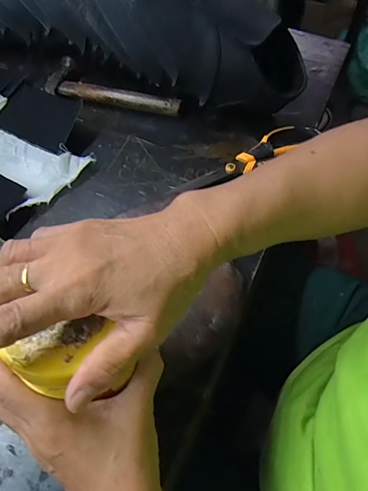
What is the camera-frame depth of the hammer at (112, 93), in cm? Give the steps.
Edge pixels: (52, 73), (177, 114)
True size parallel to the image plane ~ 17.7 cm
Size in pixels = sqrt((177 - 52)**2 + (114 - 73)**2) = 132 px
Focal length ~ 390 px
Depth = focal length * true size / size in pixels = 390 * 17.7 / 132 = 52.3 cm
